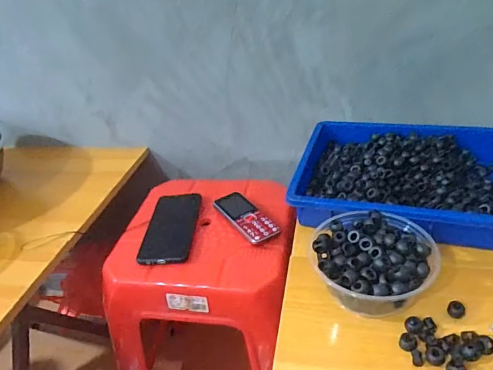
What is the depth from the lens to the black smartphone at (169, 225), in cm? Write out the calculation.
Edges: (178, 194), (161, 264)
Real size parallel to the image plane ~ 11.4 cm
Size in the image = sqrt((178 - 161)**2 + (264 - 194)**2) = 72 px
Focal length ~ 400 px
Depth = focal length * real size / size in the image = 400 * 11.4 / 72 = 63.3 cm
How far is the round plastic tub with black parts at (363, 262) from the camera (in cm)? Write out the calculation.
Edges: (310, 259), (441, 259)
Real size parallel to the image plane ~ 14.6 cm
Size in the image = 441 - 310 = 131 px
Depth = focal length * real size / size in the image = 400 * 14.6 / 131 = 44.6 cm
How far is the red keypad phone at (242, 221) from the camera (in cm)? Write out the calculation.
Edges: (225, 195), (269, 238)
Real size parallel to the image plane ~ 9.7 cm
Size in the image = sqrt((269 - 225)**2 + (238 - 195)**2) = 62 px
Depth = focal length * real size / size in the image = 400 * 9.7 / 62 = 62.6 cm
